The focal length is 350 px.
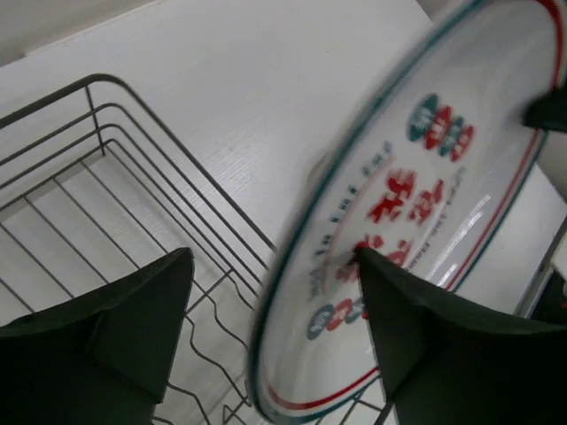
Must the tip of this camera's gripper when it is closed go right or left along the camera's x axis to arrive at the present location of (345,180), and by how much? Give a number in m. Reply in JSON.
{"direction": "right", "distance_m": 0.025}

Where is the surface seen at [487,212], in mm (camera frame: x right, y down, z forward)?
(120, -3, 205)

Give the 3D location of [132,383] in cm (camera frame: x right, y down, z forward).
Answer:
(-4.2, 4.5, 9.4)

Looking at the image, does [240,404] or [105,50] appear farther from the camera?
[105,50]

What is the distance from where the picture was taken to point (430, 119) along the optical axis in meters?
0.13

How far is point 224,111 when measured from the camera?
17.62 inches

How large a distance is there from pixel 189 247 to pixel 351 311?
0.27 m

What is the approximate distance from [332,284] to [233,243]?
11.15 inches

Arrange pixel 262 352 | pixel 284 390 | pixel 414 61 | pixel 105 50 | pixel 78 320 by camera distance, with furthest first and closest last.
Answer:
pixel 105 50 → pixel 284 390 → pixel 262 352 → pixel 414 61 → pixel 78 320

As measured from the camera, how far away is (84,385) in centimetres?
7.2

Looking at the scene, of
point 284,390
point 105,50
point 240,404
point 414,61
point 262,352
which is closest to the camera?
point 414,61

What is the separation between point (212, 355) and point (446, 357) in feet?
1.16

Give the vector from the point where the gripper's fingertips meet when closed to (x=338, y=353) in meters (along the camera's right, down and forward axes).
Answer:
(0.032, 0.052, 0.024)

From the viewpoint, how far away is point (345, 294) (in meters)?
0.16

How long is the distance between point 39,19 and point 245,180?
271mm

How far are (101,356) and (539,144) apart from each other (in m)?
0.22

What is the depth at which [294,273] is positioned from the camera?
116mm

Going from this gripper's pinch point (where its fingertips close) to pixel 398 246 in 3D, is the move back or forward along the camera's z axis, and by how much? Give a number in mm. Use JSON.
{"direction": "forward", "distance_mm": 22}

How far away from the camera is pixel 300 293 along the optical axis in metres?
0.13

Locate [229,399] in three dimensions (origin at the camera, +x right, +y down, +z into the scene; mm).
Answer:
(-62, 199, 375)

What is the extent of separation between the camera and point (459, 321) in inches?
2.68

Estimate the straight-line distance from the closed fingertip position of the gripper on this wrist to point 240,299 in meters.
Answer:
0.27

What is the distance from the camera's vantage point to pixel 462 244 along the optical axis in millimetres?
211

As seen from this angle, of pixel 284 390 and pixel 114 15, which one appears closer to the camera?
pixel 284 390

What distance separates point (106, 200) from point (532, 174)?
756 mm

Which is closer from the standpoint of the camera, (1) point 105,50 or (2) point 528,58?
(2) point 528,58

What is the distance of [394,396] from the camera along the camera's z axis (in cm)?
10.0
